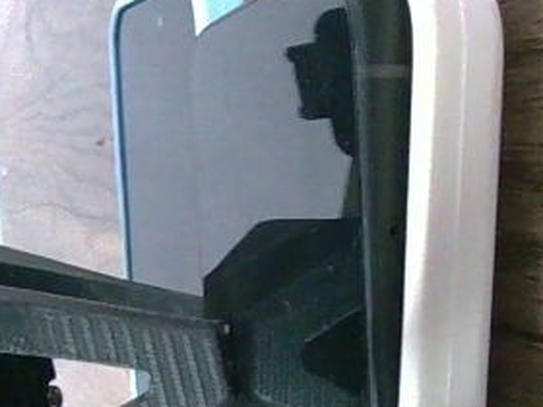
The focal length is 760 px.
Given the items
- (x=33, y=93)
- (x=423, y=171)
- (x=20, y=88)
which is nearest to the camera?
(x=423, y=171)

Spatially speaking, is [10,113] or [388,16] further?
[10,113]

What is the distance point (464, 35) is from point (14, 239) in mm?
530

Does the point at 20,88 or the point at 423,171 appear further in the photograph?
the point at 20,88

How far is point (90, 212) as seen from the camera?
1.093 feet

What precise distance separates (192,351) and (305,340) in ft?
0.11

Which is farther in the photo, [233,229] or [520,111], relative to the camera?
[233,229]

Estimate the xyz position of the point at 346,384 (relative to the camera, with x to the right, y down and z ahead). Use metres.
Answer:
(0.010, 0.024, 0.100)

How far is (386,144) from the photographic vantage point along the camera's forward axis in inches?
3.52

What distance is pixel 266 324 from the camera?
4.90 inches

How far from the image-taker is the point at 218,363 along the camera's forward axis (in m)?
0.14

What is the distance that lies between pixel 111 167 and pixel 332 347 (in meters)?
0.20

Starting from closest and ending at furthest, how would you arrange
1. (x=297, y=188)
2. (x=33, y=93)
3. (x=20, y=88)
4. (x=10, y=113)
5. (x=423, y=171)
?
(x=423, y=171), (x=297, y=188), (x=33, y=93), (x=20, y=88), (x=10, y=113)

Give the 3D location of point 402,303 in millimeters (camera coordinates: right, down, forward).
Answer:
(16, 12, 92)

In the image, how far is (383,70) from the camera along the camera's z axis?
0.09 m

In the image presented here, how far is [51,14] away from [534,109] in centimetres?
31.6

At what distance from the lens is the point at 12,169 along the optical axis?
1.780ft

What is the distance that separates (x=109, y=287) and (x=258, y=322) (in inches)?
2.08

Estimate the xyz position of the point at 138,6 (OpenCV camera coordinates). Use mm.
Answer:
(-34, -51, 202)

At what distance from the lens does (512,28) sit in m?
0.10

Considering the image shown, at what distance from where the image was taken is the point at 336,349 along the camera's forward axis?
0.10 m

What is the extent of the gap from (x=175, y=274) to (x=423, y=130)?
12.0 cm

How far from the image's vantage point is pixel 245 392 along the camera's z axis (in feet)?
0.45
